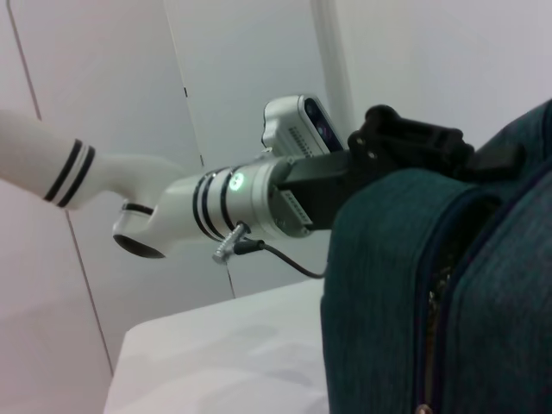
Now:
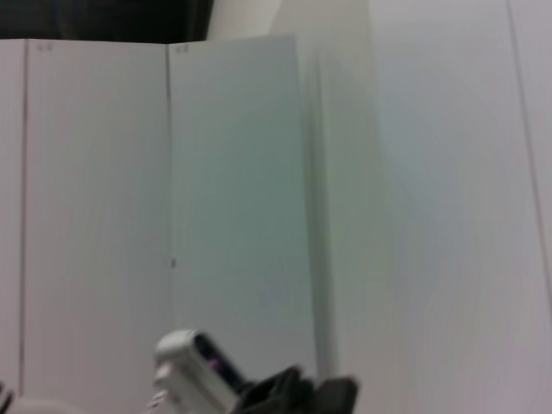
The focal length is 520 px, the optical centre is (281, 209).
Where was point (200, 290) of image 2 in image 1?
[216, 107]
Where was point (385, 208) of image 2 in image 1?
out of view
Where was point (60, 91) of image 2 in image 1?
out of view
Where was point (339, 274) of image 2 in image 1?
[353, 68]
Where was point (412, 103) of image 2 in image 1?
out of view
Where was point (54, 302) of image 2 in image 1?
[78, 138]
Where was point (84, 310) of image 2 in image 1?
[108, 142]
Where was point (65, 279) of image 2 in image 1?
[82, 115]
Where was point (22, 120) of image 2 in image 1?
out of view
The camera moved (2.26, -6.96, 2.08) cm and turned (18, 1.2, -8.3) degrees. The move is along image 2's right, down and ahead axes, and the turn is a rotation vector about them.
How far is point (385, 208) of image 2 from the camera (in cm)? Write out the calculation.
In image 1: out of view, so can't triangulate
Depth by eye ~ 100.0 cm
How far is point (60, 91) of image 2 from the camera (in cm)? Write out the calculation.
In image 1: out of view, so can't triangulate
Depth by eye ~ 143.7 cm
